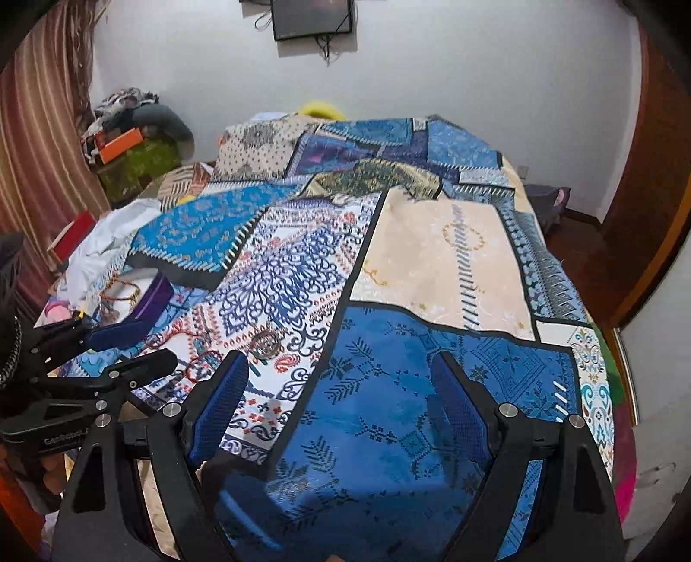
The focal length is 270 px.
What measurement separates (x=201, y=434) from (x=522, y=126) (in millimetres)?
1746

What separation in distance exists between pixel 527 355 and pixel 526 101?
1581 mm

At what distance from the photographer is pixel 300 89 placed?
1154 mm

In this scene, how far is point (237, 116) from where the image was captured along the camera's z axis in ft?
4.27

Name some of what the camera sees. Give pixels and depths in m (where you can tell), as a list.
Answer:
- red box [71, 236]
- string bracelet [203, 363]
- patchwork cloth [441, 260]: 0.258 m
- ornament [266, 342]: 0.181 m

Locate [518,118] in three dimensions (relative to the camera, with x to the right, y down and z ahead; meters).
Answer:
(1.017, -0.936, 1.011)

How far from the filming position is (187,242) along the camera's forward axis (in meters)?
0.34

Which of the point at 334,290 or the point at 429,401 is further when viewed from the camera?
the point at 334,290

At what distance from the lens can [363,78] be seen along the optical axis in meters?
1.07

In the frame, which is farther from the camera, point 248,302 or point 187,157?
point 187,157

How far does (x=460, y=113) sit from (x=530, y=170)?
0.59 metres

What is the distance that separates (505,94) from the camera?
930 mm

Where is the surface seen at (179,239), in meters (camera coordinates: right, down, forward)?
(-0.230, -0.069, 0.339)

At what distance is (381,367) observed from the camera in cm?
15.2

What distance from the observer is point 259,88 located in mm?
1156

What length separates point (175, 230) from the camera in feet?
1.14

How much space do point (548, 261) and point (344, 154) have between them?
536 millimetres
